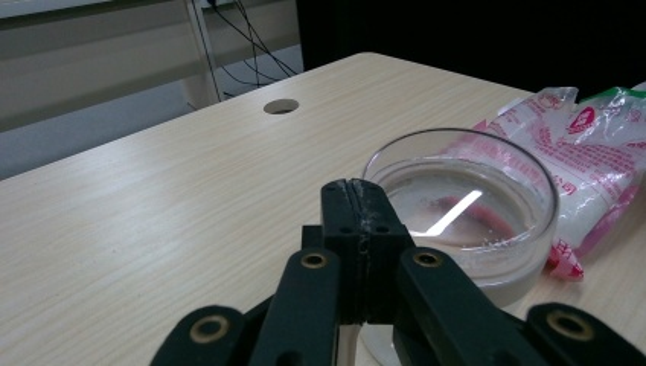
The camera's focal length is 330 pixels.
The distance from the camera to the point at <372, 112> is 42.5 cm.
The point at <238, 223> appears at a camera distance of 27.4 cm.
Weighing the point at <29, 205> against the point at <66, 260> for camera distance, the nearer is the point at <66, 260>.
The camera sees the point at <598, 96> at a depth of 28.9 cm.
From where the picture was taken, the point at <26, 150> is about 154.4 cm away.
